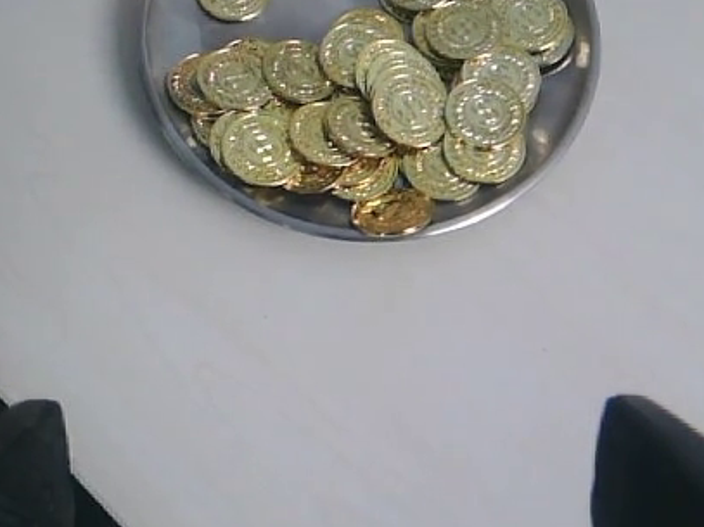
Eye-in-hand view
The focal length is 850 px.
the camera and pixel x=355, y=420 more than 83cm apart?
no
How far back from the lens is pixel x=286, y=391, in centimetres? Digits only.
34.0
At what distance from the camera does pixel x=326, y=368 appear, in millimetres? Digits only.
345
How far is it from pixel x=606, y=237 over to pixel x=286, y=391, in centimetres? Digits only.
15.3
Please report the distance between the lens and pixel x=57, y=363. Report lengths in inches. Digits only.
13.3
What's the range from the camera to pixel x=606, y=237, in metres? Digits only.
0.373
